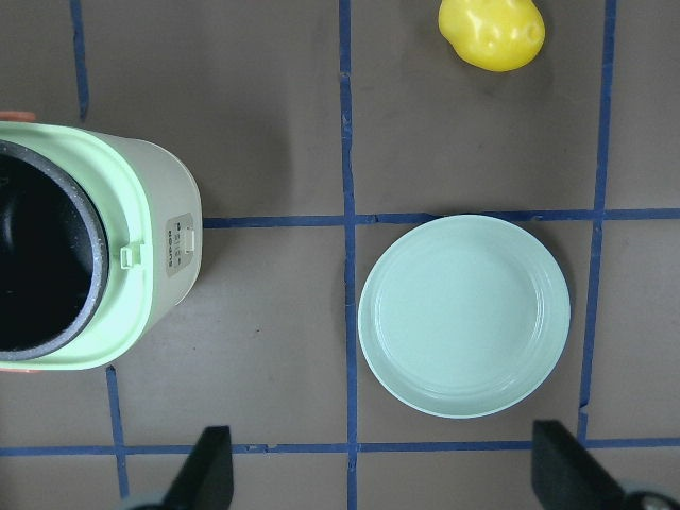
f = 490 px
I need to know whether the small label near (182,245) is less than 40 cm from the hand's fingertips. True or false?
true
